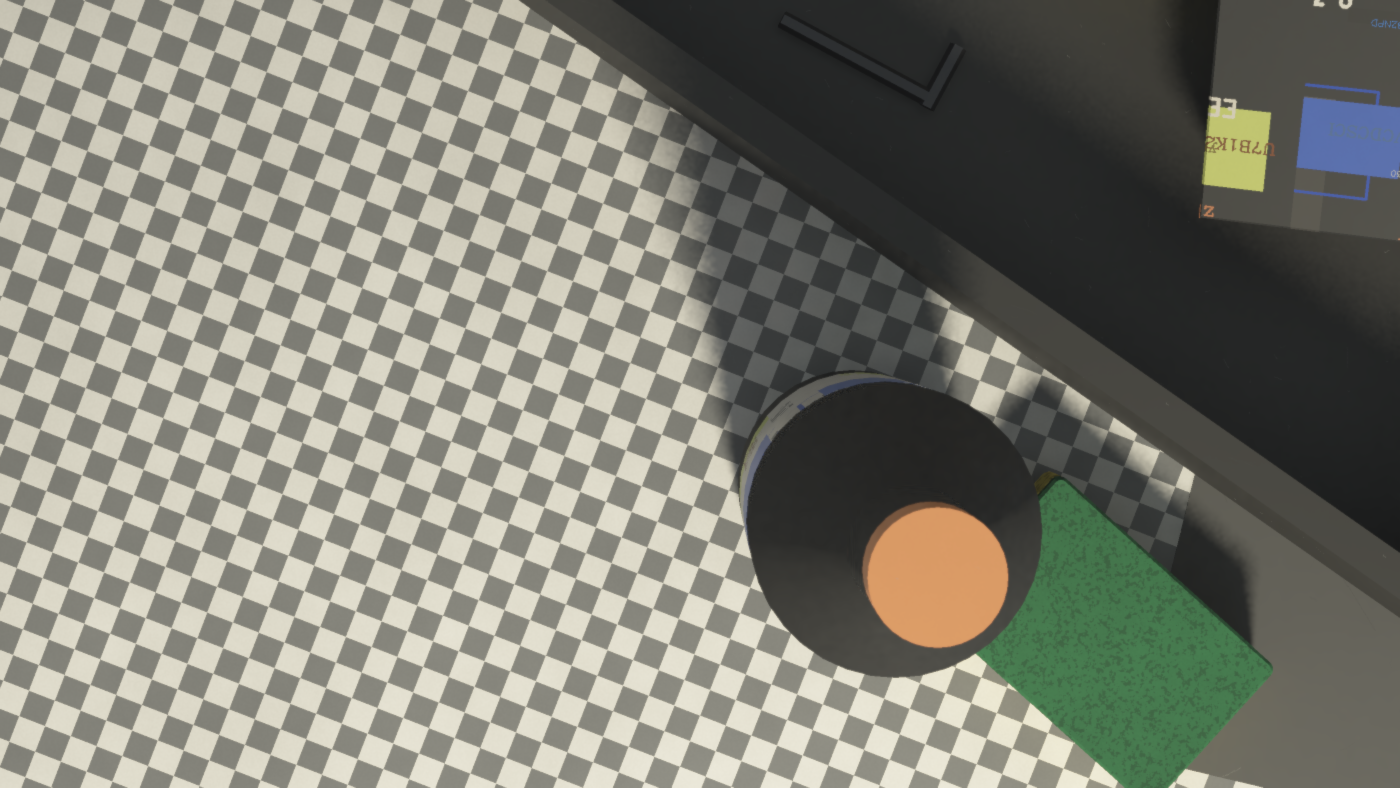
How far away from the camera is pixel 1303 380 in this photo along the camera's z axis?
83.7 centimetres

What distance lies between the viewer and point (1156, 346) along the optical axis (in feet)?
2.746

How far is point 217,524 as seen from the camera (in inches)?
33.15

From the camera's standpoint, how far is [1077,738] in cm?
81.4

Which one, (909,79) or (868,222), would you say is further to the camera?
(909,79)

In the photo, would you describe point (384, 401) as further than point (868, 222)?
Yes

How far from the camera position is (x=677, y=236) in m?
0.839

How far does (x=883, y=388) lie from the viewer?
2.144ft

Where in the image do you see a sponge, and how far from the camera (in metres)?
[1121,648], 0.813 metres

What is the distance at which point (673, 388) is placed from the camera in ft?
2.759

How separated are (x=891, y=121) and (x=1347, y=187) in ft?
0.493

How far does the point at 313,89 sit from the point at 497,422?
0.126 metres

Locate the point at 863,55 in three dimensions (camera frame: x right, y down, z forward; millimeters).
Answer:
(54, -111, 830)

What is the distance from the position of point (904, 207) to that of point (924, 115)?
0.080 m

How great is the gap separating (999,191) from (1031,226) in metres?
0.016

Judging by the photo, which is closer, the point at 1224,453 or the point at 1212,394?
the point at 1224,453

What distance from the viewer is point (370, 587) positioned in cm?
84.3

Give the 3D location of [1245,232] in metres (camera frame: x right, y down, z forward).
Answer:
(0.180, -0.053, 0.836)
